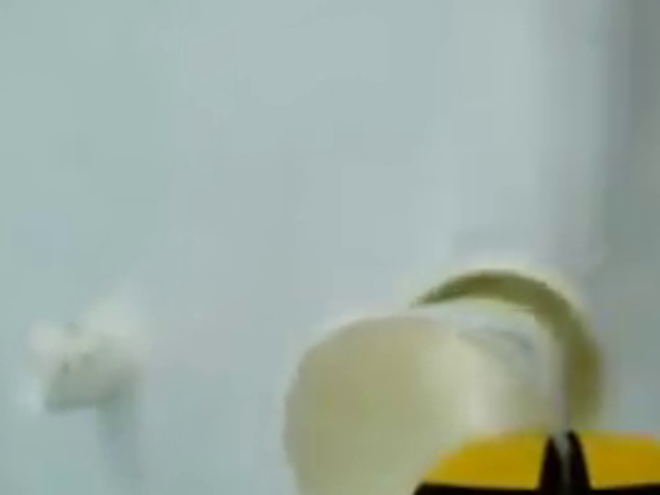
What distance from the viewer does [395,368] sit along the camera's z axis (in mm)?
107

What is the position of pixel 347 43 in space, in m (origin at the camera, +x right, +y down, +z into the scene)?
(0.005, -0.112, 0.287)

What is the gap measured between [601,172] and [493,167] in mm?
54

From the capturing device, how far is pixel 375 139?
0.280m

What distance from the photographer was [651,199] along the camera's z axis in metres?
0.220

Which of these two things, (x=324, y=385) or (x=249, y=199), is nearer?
(x=324, y=385)

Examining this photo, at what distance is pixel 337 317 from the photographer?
0.958 feet

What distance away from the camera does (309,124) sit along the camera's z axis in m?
0.297

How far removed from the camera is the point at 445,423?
102 millimetres

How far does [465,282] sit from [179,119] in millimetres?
213

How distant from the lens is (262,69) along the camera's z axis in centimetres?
31.2

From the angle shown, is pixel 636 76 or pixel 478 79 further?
pixel 478 79

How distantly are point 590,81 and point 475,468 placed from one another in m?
0.211

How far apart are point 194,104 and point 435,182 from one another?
17.1 centimetres

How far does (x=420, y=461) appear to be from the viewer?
106 mm

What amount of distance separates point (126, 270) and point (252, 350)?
0.386 feet

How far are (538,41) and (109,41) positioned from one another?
1.063ft

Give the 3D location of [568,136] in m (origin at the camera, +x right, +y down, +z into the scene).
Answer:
(0.114, -0.054, 0.236)

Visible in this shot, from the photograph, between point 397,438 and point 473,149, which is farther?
point 473,149

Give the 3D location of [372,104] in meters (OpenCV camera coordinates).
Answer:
(0.021, -0.075, 0.280)

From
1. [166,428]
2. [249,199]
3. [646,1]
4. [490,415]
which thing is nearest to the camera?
[490,415]

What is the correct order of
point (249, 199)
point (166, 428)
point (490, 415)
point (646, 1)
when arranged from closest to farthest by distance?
1. point (490, 415)
2. point (646, 1)
3. point (249, 199)
4. point (166, 428)

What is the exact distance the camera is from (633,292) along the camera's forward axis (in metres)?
0.225
